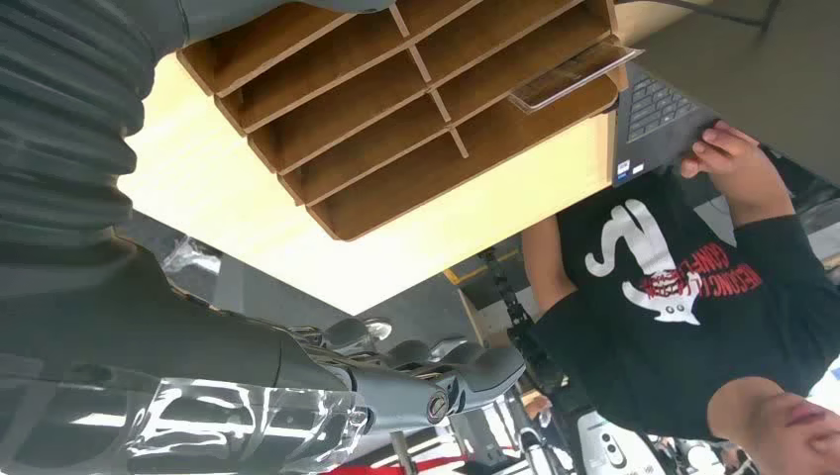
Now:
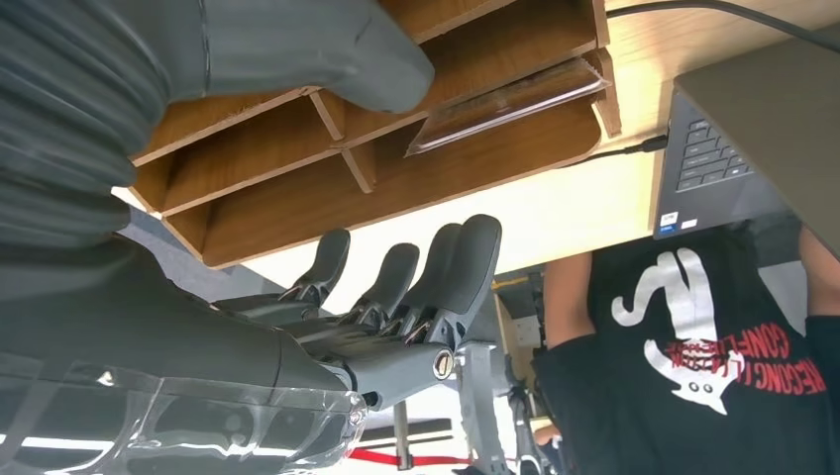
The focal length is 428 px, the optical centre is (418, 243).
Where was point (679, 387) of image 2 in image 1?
[658, 313]
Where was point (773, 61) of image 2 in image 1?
[682, 29]
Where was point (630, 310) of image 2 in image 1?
[601, 262]
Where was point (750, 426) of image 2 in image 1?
[720, 328]
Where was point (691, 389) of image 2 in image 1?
[669, 312]
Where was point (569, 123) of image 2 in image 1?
[596, 84]
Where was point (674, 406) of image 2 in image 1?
[658, 329]
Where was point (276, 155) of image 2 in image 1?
[400, 145]
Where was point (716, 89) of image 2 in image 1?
[650, 55]
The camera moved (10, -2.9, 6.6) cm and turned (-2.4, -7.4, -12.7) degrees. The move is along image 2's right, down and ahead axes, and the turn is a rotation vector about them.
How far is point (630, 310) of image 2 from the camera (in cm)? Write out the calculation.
Match in image 1: (601, 262)
Lens distortion: small
Without the rotation = (601, 262) rotated by (2.4, 7.4, 12.7) degrees = (662, 293)
Shift in x = 662 - 630 = 32 px
Pixels from centre = 662 - 418 = 244 px
Depth = (focal length * move right - pixels from centre * move ahead) / shift = (428 * 10 - 244 * 6.6) / 32 = (4280 - 1610.4) / 32 = 2669.6 / 32 = 83.4 cm
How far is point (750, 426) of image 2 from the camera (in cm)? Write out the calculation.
Match in image 1: (720, 328)
Lens distortion: small
Without the rotation = (720, 328) rotated by (2.4, 7.4, 12.7) degrees = (779, 394)
Shift in y = 394 - 426 = -32 px
Pixels from centre = 394 - 243 = 151 px
Depth = (focal length * move down - pixels from centre * move ahead) / shift = (428 * (-2.9) - 151 * 6.6) / (-32) = (-1241.2 - 996.6) / (-32) = -2237.8 / (-32) = 69.9 cm
